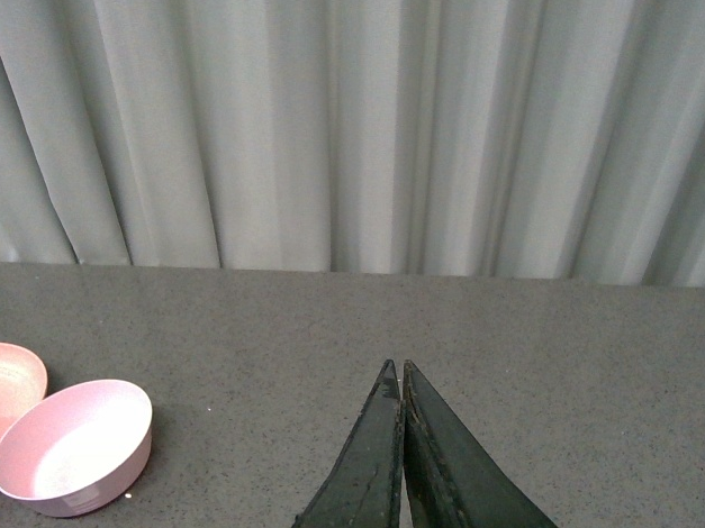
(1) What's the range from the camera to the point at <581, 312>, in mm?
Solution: 619
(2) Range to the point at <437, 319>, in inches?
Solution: 23.7
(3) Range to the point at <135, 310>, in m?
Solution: 0.610
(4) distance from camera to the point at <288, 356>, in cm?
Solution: 53.2
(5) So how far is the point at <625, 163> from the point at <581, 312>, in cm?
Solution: 22.7
